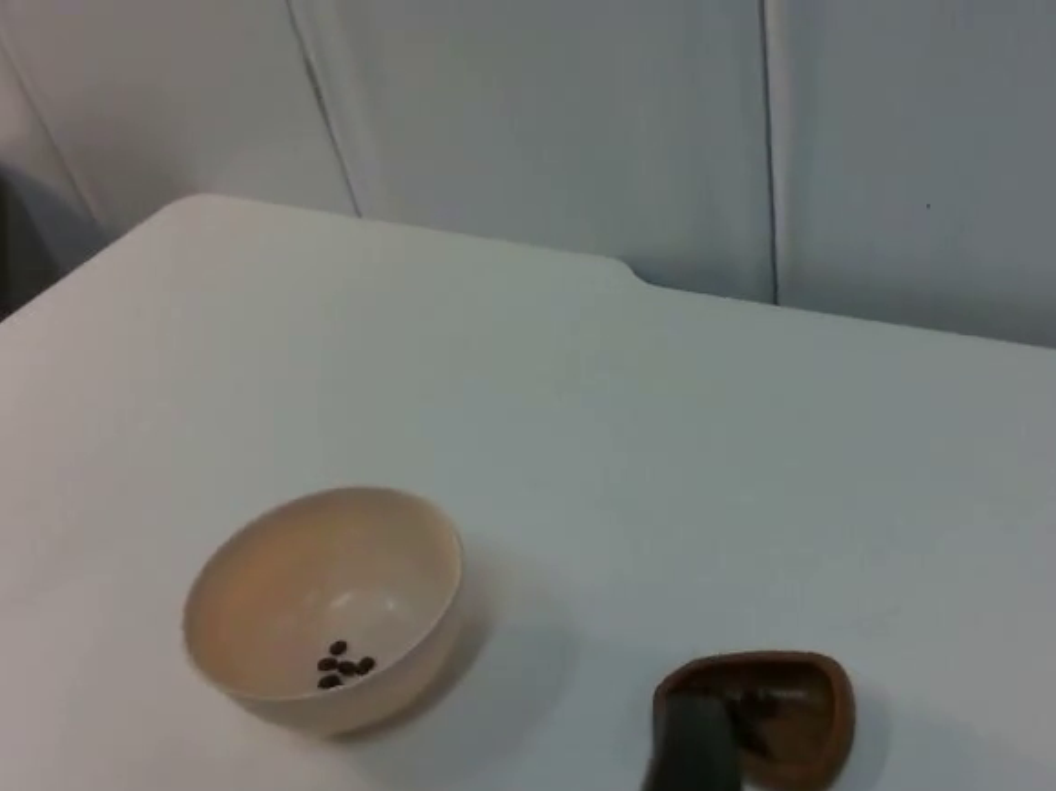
Q: Exceeds 10 inches in width: the bowl at 327,604? Reply YES or NO.
A: NO
Q: Which of the cup at 799,720 and the bowl at 327,604 is at the front, depth-wise?
A: the cup
Q: how far the cup at 799,720 from the bowl at 327,604
Roughly is fine.
A: That's roughly 11 inches.
